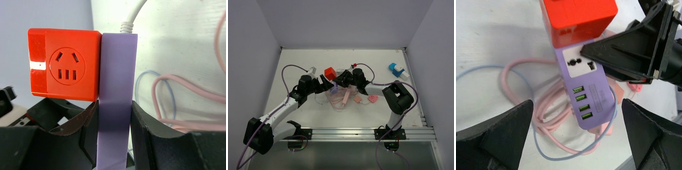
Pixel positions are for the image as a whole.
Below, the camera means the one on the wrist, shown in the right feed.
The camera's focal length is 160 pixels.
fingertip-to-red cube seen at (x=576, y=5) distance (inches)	3
